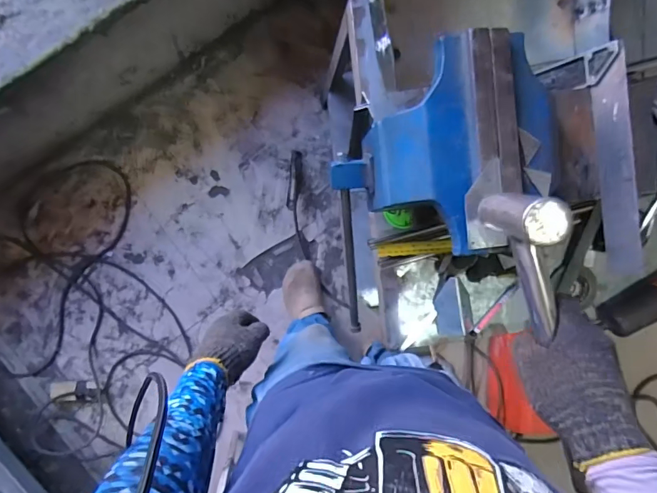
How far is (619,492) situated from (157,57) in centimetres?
116.1

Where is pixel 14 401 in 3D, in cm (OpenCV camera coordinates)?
(-86.8, 42.8, 121.4)

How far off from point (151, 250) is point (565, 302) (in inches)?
43.64

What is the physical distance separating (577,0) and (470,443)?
2.481 feet

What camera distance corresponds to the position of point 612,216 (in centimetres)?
58.4

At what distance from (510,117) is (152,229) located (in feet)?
3.349

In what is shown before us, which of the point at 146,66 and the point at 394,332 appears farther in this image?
the point at 146,66

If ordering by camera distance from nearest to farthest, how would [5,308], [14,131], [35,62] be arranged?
[35,62]
[14,131]
[5,308]

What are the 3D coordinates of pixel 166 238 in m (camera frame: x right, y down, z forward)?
(-0.458, -0.022, 1.239)

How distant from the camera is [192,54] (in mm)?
1172

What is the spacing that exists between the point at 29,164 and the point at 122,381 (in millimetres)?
630

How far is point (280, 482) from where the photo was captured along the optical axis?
0.269 meters

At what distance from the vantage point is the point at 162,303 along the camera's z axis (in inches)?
49.21

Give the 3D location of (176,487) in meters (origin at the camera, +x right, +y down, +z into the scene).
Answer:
(-0.127, 0.201, 0.367)

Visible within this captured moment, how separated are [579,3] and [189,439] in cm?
86.3

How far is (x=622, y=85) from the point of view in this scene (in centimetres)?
55.5

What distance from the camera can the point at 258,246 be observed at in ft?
4.184

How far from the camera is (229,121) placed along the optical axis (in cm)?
124.7

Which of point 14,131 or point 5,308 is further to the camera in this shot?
point 5,308

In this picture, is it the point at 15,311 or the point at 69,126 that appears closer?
the point at 69,126

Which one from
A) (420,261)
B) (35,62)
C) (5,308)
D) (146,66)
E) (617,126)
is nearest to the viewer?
(617,126)

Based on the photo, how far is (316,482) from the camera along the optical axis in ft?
0.880

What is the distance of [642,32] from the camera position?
789 millimetres
